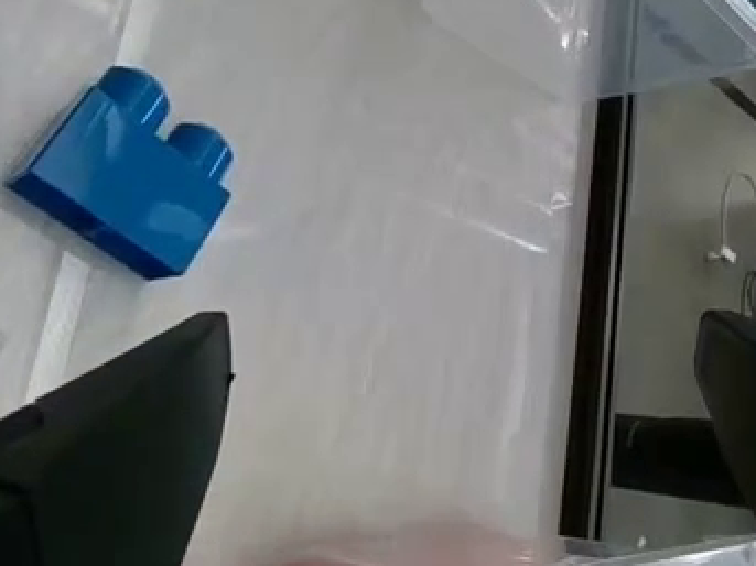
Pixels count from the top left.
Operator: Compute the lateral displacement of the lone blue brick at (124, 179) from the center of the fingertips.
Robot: left 10.5 centimetres
